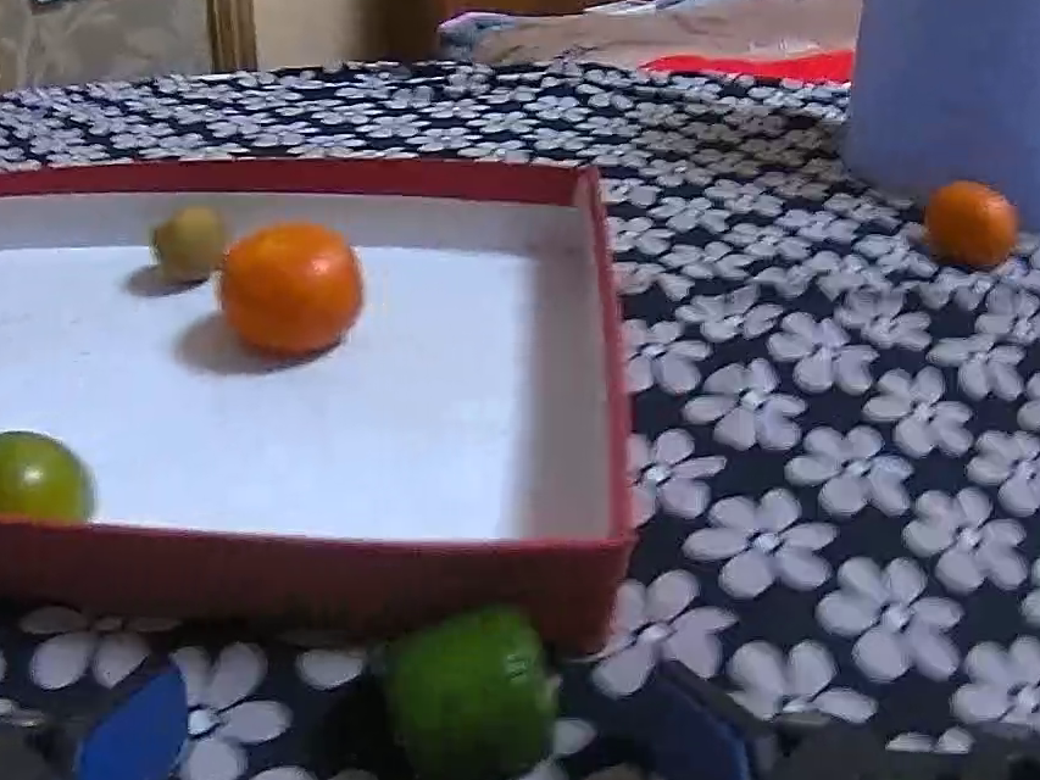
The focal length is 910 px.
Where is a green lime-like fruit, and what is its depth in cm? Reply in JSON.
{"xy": [470, 698], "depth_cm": 13.7}
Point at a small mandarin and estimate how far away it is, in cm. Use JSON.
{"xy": [968, 224], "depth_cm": 33.4}
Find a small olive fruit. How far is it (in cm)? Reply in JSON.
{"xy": [185, 244], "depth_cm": 30.6}
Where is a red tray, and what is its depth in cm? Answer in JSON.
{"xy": [320, 564], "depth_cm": 17.2}
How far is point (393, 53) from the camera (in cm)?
125.6
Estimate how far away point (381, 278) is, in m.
0.315
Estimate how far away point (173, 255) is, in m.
0.308
